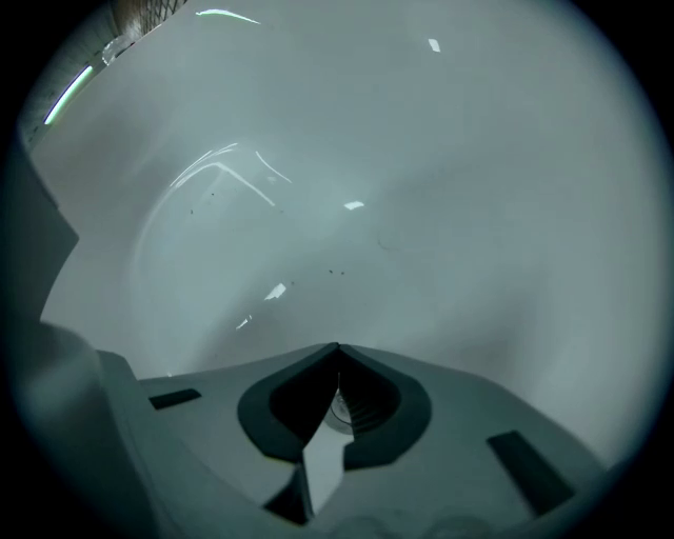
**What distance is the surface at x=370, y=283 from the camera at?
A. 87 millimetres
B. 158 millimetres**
B

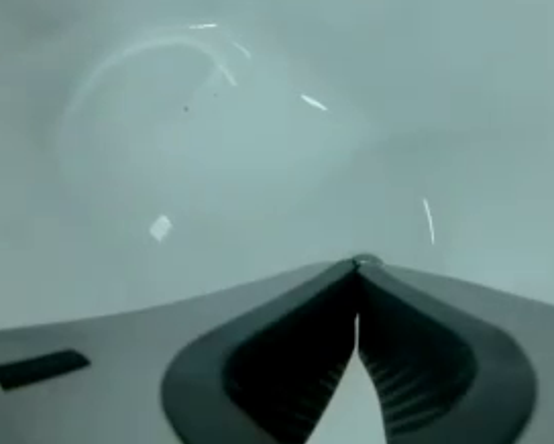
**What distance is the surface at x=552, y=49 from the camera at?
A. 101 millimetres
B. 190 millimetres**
B

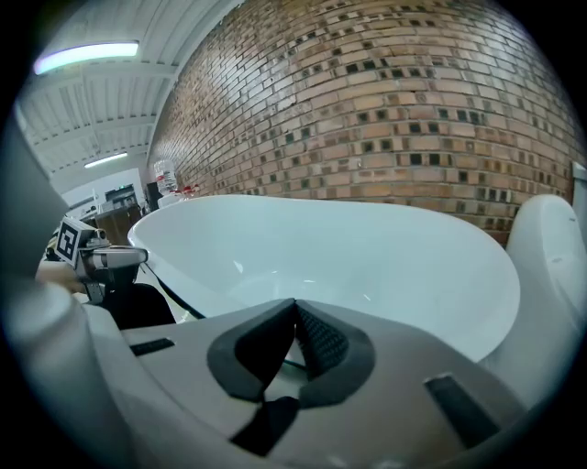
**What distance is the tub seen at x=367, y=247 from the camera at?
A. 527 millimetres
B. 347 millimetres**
A

